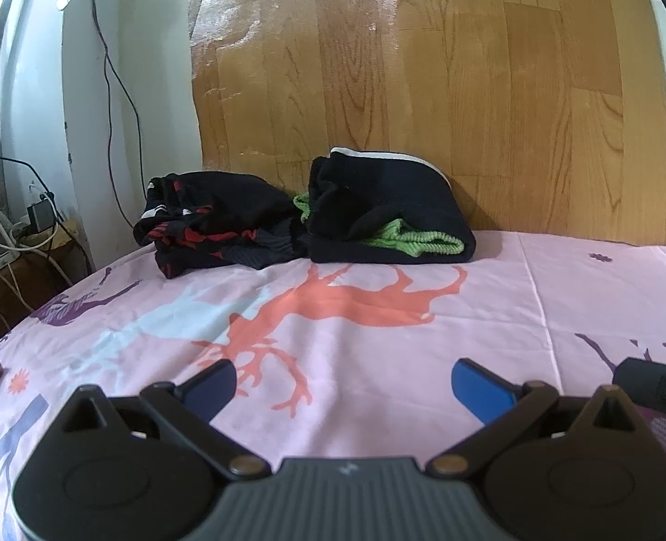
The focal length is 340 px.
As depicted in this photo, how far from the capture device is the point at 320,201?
359 mm

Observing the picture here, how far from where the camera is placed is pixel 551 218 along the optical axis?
0.426m

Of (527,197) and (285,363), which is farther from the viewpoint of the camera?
(527,197)

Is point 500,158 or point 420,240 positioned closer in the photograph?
point 420,240

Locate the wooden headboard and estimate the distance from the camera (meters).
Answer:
(432, 95), 0.420 meters

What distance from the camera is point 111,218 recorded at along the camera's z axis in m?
0.582

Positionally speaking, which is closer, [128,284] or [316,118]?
[128,284]

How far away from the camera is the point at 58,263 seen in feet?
1.612

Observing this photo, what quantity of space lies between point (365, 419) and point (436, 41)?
1.526ft

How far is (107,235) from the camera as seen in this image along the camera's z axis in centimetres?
57.4

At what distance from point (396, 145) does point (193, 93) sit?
0.364 metres

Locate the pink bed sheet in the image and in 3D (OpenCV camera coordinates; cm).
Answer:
(478, 298), at (12.2, 2.3, 27.1)

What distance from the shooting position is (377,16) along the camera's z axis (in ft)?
1.269

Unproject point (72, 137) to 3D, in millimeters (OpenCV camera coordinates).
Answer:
(-480, -247, 460)

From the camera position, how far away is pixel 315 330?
9.80 inches

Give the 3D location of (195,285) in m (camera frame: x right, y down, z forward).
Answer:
(-0.145, 0.015, 0.342)

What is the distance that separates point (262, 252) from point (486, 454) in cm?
34.2

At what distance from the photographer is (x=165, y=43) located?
1.565 feet

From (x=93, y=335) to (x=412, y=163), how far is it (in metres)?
0.416

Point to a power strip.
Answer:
[13,238]
